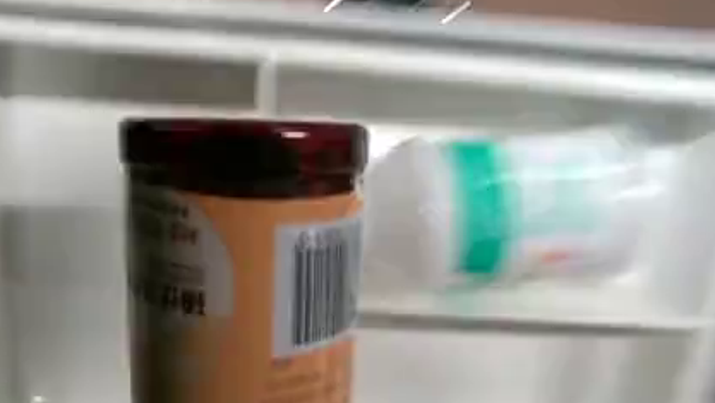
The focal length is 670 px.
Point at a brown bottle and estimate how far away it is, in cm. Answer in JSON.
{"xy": [244, 208], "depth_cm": 10.5}
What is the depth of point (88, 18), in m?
0.17
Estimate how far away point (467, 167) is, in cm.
18.7
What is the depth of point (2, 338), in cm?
22.1
